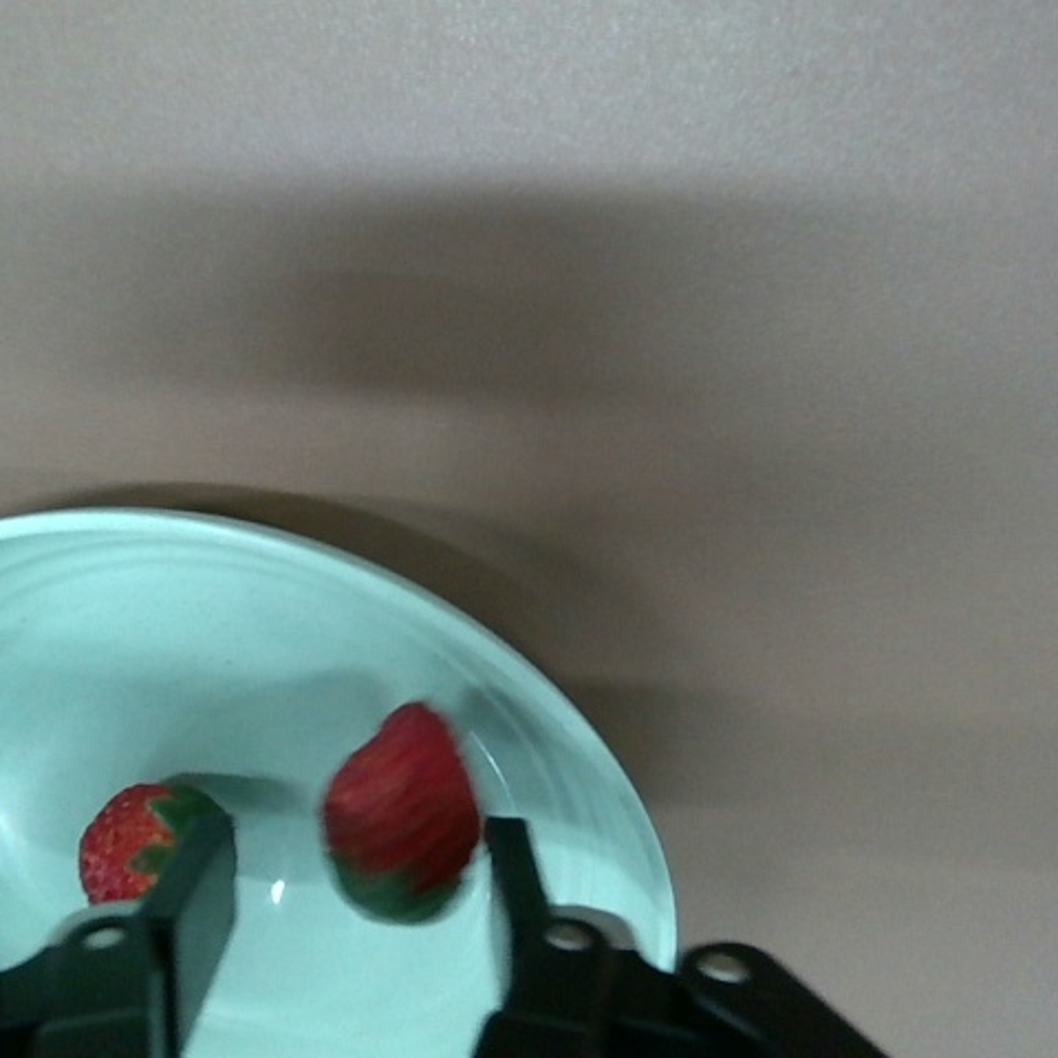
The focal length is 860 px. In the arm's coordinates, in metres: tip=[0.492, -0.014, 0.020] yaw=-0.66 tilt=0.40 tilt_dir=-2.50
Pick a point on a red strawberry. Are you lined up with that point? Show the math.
Red strawberry: pixel (128, 843)
Spot straight below the gripper: (381, 753)
Error right in the image ≈ -0.051 m
Error up in the image ≈ -0.008 m
Image right, in the arm's axes = (cos(yaw), sin(yaw)) = (cos(-0.66), sin(-0.66)) = (0.790, -0.613)
Image up, in the arm's axes = (-sin(yaw), cos(yaw)) = (0.613, 0.790)
Move = error right × image right + error up × image up = -0.051 × (0.790, -0.613) + (-0.008) × (0.613, 0.790) = (-0.045, 0.025) m
New position = tip + move = (0.492, -0.014) + (-0.045, 0.025) = (0.447, 0.011) m
Distance to move = √((-0.045)² + 0.025²) = 0.051 m
Lined up (within 0.02 m)? 0.051 ≥ 0.02, so no
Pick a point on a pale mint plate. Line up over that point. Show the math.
Pale mint plate: pixel (12, 671)
Spot straight below the gripper: (381, 753)
Error right in the image ≈ -0.080 m
Error up in the image ≈ 0.021 m
Image right, in the arm's axes = (cos(yaw), sin(yaw)) = (cos(-0.66), sin(-0.66)) = (0.790, -0.613)
Image up, in the arm's axes = (-sin(yaw), cos(yaw)) = (0.613, 0.790)
Move = error right × image right + error up × image up = -0.080 × (0.790, -0.613) + 0.021 × (0.613, 0.790) = (-0.050, 0.066) m
New position = tip + move = (0.492, -0.014) + (-0.050, 0.066) = (0.442, 0.052) m
Distance to move = √((-0.050)² + 0.066²) = 0.083 m
Already lined up (within 0.02 m)? 0.083 ≥ 0.02, so no
